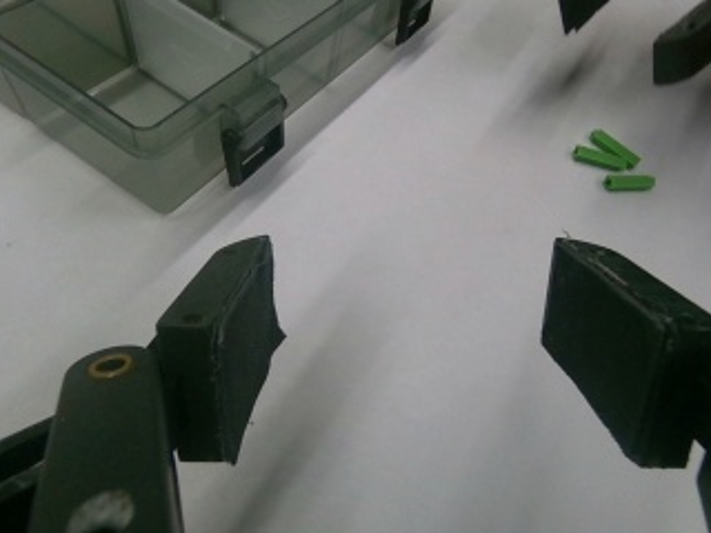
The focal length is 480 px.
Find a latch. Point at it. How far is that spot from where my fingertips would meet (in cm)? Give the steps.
Where the fingertips would meet: pixel (405, 294), depth ≈ 11.2 cm
Latch: pixel (252, 118), depth ≈ 15.2 cm
Forward = object depth − fingertip depth = 15.2 − 11.2 = 4.0 cm
Right of the fingertips ≈ -4.5 cm
Down from the fingertips ≈ -5.3 cm
Straight-line distance = √(forward² + right² + down²) = √(4.0² + (-4.5)² + (-5.3)²) = 8.0 cm
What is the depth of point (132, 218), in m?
0.161
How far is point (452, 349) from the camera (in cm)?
16.0
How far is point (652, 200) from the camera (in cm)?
21.6
